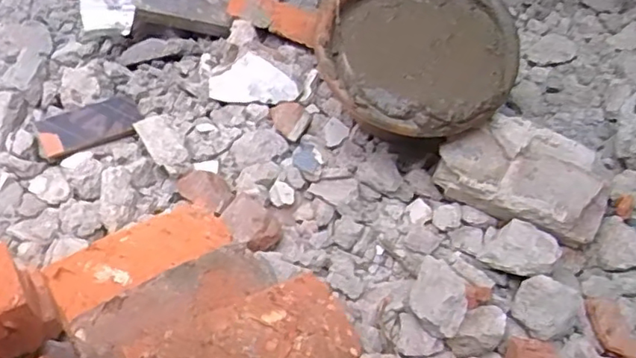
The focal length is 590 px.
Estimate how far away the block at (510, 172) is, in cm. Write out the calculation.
Endpoints: (442, 144), (606, 211)
Real size: about 22.5 cm
Size in pixels = sqrt((606 - 442)^2 + (211 - 144)^2) = 177 px
Depth = focal length * real size / size in pixels = 590 * 22.5 / 177 = 75.0 cm
